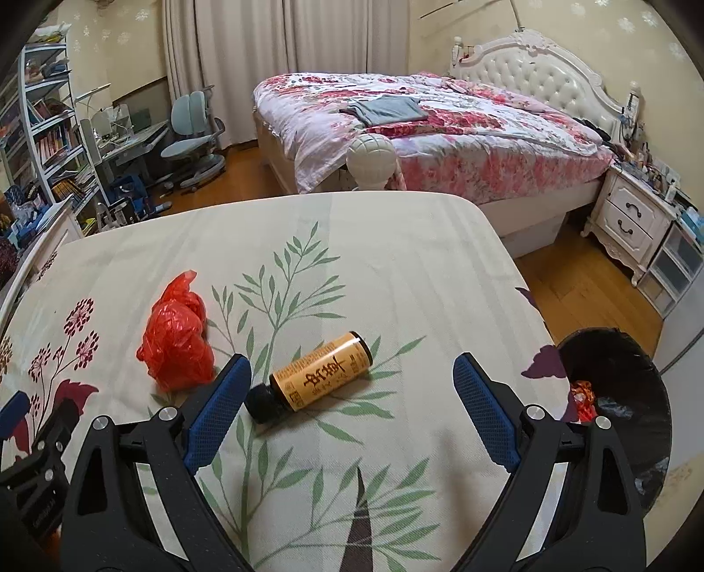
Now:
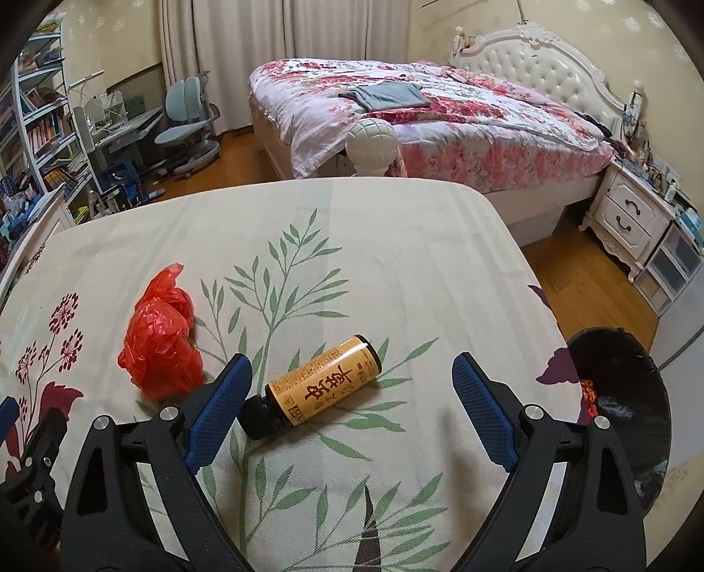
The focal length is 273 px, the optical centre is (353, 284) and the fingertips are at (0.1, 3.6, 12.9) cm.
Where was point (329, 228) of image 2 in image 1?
[328, 239]
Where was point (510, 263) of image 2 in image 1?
[499, 268]
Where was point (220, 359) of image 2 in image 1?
[229, 355]
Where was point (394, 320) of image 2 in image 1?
[386, 320]
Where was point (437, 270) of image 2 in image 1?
[427, 275]
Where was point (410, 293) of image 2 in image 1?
[402, 296]
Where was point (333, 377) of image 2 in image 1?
[328, 367]
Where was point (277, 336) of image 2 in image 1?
[281, 335]
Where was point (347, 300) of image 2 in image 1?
[344, 303]
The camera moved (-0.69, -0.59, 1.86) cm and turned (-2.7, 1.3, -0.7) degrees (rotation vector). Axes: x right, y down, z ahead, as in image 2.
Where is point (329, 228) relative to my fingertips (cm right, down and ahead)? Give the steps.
In image 1: (328, 239)
Lens distortion: small
Without the rotation = (328, 239) rotated by (2.7, -1.3, 0.7) degrees = (322, 225)
Parallax in x = 322 - 329 = -7 px, too small to triangulate
Depth ≈ 21.5 cm
Right of the camera = (x - centre x) · depth / focal length = (329 - 353) · 21.5 / 273 = -1.9 cm
Down from the camera = (y - centre y) · depth / focal length = (228 - 284) · 21.5 / 273 = -4.4 cm
Offset = (right, down, depth) - fingertips = (-1.9, -4.4, 21.5) - (0.1, 3.6, 12.9) = (-2.0, -8.0, 8.6) cm
Is that point where the fingertips would close? no
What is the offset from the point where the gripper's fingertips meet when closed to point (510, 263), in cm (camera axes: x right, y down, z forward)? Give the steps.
In image 1: (499, 268)
Lens distortion: too large to triangulate
Depth ≈ 19.5 cm
Right of the camera ≈ 12.8 cm
Down from the camera ≈ -1.7 cm
Offset = (right, down, depth) - fingertips = (12.8, -1.7, 19.5) - (0.1, 3.6, 12.9) = (12.7, -5.3, 6.6) cm
Is that point where the fingertips would close? no
